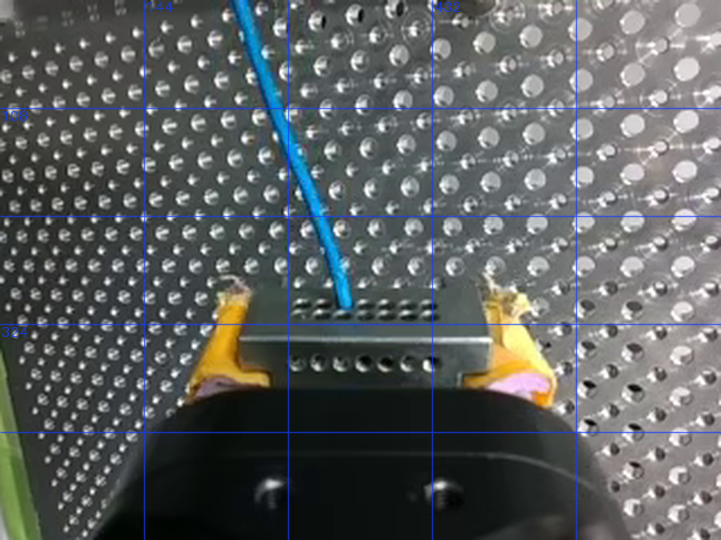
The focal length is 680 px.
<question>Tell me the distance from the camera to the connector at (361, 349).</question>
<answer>Around 4.3 inches</answer>
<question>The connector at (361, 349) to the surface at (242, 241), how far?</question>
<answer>Around 11.3 inches</answer>
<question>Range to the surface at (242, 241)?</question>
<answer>Around 15.2 inches</answer>
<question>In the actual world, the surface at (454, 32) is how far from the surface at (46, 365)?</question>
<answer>Around 14.4 inches</answer>
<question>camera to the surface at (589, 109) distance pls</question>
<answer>Around 11.3 inches</answer>
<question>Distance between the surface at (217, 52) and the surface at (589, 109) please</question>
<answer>Around 7.6 inches</answer>
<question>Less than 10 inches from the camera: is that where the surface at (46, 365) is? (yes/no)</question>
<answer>No</answer>
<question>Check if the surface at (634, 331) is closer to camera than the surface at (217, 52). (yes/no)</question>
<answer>Yes</answer>
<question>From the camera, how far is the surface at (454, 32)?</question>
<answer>Around 12.0 inches</answer>
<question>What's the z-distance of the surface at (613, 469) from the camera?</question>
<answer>Around 12.8 inches</answer>
